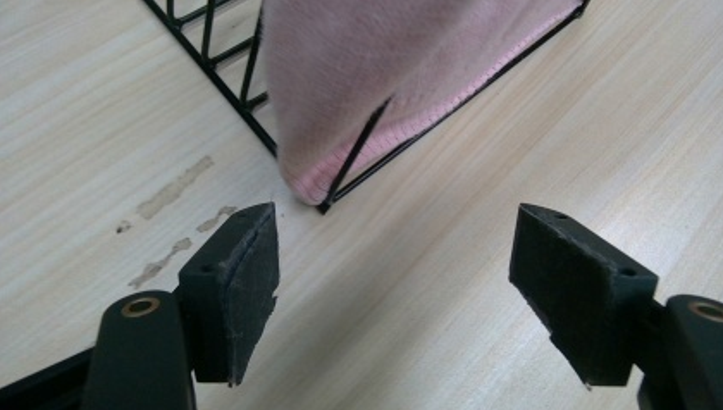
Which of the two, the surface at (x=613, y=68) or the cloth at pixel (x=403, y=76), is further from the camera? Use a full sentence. Of the surface at (x=613, y=68) and the cloth at pixel (x=403, y=76), the more remote from the camera is the surface at (x=613, y=68).
